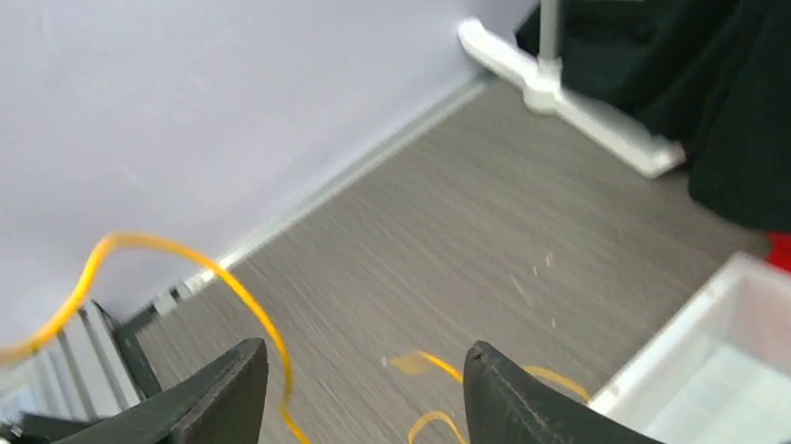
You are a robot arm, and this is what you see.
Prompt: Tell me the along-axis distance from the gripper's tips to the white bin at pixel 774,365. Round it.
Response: 11 cm

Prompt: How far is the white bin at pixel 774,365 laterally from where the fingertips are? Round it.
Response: 27 cm to the right

